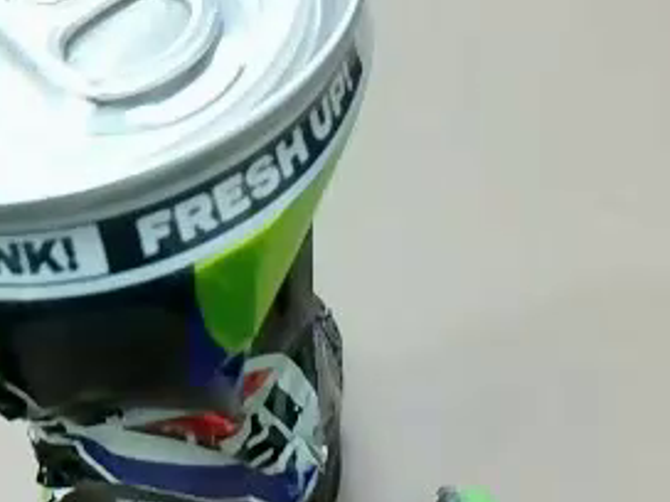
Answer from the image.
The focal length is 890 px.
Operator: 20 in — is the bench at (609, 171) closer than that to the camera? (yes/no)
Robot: Yes
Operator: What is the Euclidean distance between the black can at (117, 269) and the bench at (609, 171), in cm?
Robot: Approx. 18.8 cm
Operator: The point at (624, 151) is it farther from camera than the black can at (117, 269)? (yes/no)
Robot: Yes
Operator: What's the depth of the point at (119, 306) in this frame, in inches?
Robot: Approx. 2.7 in
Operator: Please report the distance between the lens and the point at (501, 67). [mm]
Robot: Approx. 245 mm
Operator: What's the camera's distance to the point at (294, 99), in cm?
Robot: Approx. 6.7 cm
